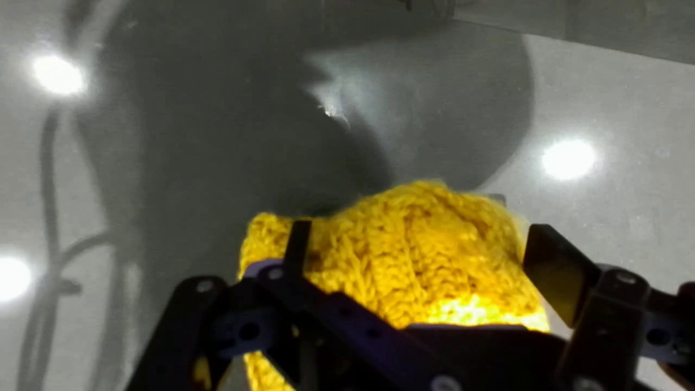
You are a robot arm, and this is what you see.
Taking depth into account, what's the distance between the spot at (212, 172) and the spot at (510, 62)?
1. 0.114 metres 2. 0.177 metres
2.
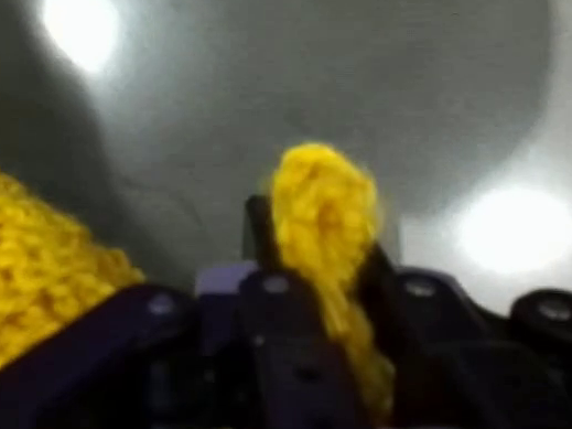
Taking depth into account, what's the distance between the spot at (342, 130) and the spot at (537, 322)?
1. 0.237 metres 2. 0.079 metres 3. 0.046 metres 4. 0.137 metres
4.
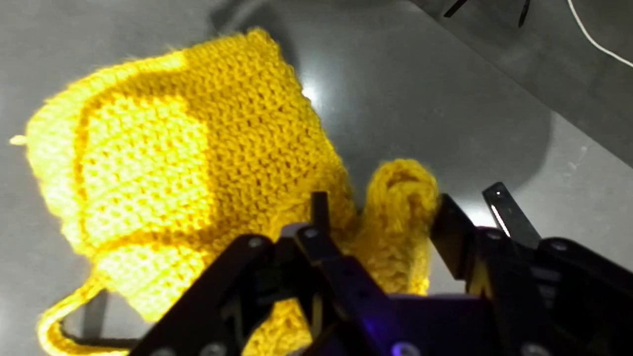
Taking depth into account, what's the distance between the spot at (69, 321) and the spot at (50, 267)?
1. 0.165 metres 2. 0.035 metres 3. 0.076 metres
2.
